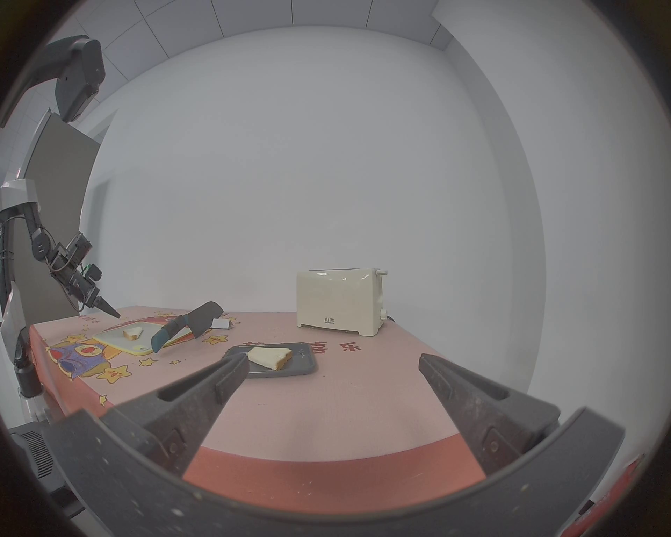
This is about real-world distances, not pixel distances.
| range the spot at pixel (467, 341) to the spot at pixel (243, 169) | 135.0 centimeters |
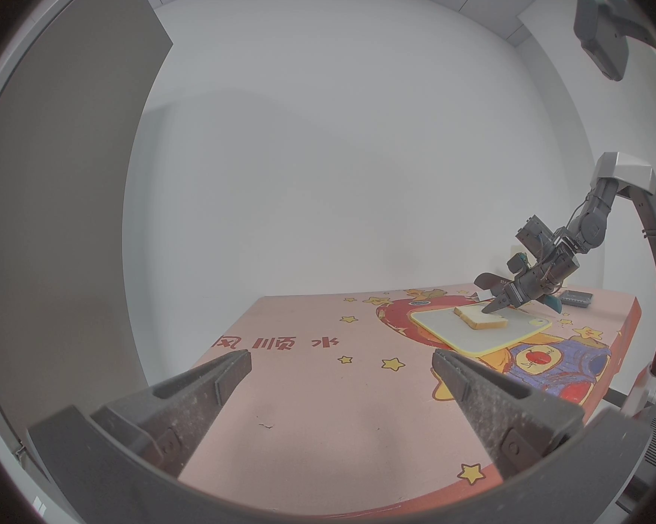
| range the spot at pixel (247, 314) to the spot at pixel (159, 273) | 45.1 centimeters |
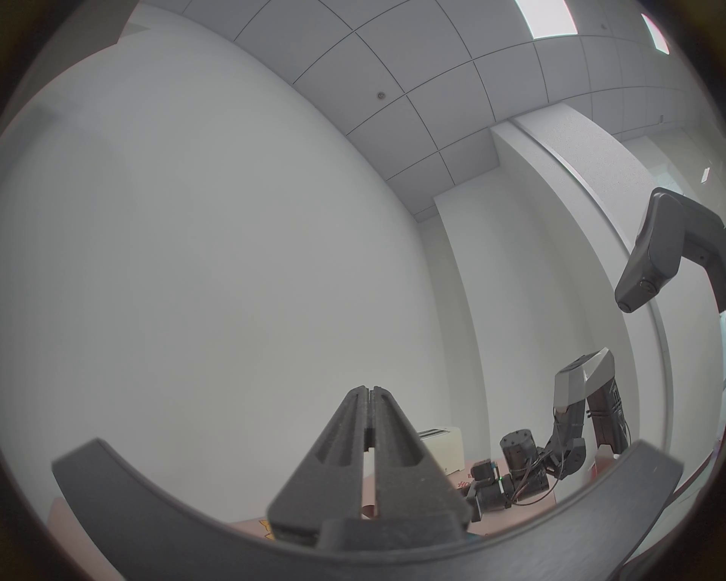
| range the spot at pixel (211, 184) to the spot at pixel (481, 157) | 230.7 centimeters |
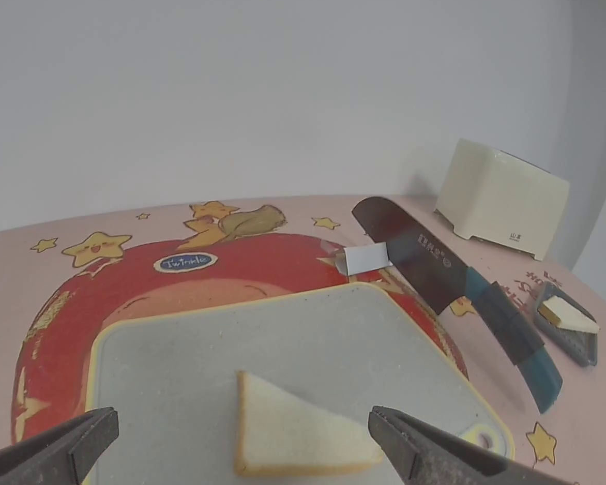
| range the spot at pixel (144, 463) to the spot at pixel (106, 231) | 29.7 centimeters |
